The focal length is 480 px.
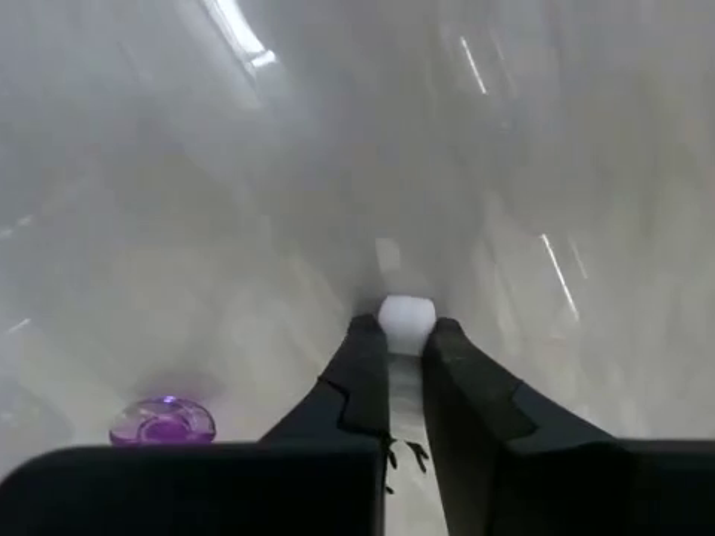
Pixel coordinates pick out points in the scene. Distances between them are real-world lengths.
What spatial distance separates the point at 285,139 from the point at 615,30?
58mm

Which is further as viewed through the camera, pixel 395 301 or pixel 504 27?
pixel 395 301

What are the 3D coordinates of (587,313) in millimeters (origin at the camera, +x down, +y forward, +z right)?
(10, 106, 51)

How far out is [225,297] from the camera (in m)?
0.100

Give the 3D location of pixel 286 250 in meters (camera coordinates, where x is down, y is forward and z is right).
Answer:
(-0.003, 0.096, -0.014)

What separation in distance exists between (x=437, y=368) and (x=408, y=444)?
45 millimetres

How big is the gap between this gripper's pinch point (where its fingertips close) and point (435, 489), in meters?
0.051

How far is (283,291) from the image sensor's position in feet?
0.328

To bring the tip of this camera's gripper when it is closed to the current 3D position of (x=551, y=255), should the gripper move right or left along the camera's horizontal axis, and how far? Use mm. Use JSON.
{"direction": "right", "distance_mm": 25}

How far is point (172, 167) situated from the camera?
0.086 metres

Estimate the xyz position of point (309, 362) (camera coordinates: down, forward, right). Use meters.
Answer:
(0.021, 0.109, -0.011)

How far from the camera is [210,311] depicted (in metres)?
0.102

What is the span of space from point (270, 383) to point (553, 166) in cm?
7.6

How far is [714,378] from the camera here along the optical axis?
0.118 m

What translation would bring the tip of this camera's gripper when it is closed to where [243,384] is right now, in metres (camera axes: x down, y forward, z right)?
(0.008, 0.003, -0.040)

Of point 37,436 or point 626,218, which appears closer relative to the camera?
point 626,218

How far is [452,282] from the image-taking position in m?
0.101

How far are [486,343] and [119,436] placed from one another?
9.0 cm

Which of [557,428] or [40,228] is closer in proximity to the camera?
[557,428]

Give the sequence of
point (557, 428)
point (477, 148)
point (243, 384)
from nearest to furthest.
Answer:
point (557, 428) < point (477, 148) < point (243, 384)

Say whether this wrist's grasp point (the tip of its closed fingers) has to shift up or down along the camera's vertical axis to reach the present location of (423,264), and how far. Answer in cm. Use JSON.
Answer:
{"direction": "up", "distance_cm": 1.9}

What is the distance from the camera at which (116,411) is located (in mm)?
114

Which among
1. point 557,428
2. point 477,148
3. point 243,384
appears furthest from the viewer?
point 243,384

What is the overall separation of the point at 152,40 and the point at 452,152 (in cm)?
5.2

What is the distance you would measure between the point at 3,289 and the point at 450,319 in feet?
0.294

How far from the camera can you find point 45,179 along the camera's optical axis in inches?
3.41

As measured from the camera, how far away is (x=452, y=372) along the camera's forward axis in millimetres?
79
